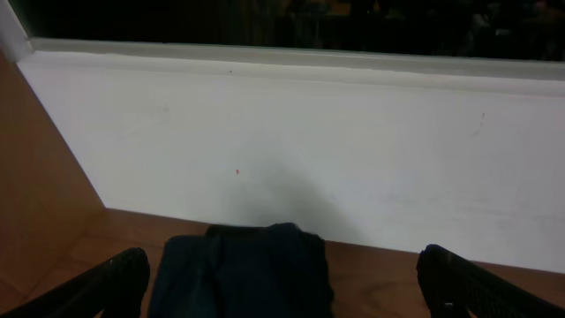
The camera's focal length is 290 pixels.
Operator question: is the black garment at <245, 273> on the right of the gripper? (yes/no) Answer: No.
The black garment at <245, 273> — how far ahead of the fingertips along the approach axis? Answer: 26.2 cm.
